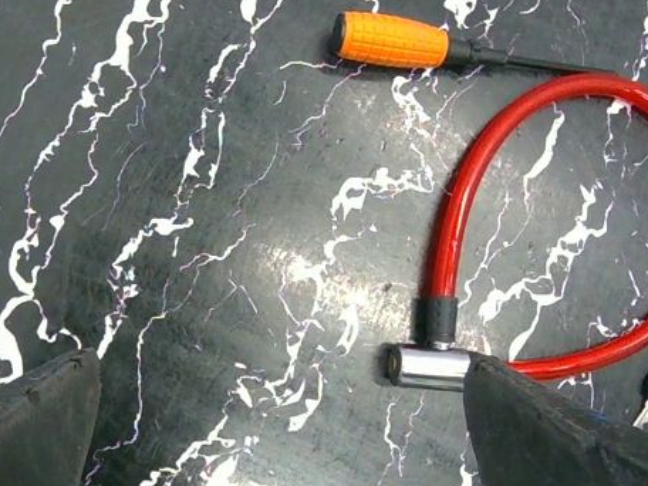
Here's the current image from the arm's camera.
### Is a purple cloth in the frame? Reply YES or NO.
NO

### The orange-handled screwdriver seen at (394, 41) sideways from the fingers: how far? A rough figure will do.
6 cm to the right, more or less.

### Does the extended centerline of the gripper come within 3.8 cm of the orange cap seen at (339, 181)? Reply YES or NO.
I can't tell, because I don't see any orange cap.

